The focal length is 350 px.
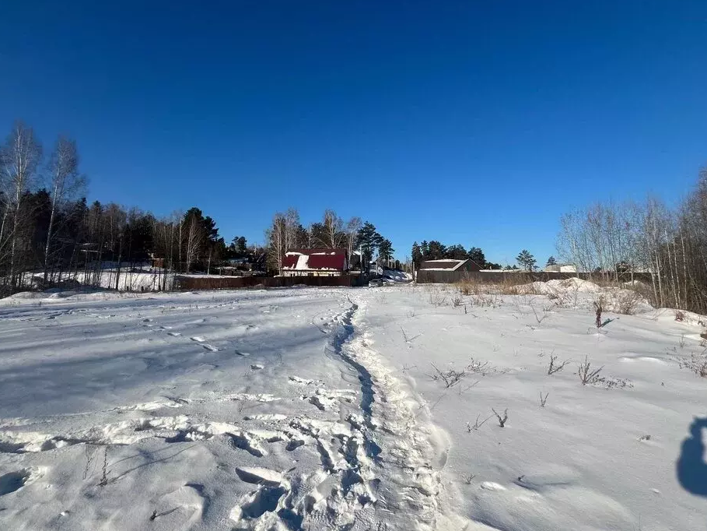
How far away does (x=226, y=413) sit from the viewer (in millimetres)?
3305

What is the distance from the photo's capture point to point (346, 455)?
2697mm

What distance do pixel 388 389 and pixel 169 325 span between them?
542 centimetres

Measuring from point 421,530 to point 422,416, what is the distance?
1.60 meters

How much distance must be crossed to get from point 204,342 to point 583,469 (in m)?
5.66

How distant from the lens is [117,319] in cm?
840

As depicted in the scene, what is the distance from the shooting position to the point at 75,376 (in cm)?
401

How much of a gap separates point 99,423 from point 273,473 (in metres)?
1.64

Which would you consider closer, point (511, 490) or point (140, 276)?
point (511, 490)

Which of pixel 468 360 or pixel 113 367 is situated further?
pixel 468 360

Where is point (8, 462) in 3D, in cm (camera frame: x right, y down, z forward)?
(-223, 127, 237)

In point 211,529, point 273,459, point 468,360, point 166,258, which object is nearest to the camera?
point 211,529

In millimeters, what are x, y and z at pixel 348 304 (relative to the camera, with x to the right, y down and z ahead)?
(-204, 1688, 14927)

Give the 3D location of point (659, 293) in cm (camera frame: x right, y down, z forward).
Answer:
(1450, 132, 1583)

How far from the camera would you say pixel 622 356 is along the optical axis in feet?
16.6

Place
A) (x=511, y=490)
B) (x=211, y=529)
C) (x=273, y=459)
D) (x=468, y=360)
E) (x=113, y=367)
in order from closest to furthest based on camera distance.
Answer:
(x=211, y=529) → (x=511, y=490) → (x=273, y=459) → (x=113, y=367) → (x=468, y=360)

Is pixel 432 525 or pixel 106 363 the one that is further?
pixel 106 363

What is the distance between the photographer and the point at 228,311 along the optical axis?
10641 millimetres

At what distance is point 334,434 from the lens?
3023 millimetres

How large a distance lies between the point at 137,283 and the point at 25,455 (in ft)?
115

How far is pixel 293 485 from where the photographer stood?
2254 mm

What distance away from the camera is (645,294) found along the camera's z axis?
16.2 m

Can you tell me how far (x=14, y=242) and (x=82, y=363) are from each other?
21.1 m
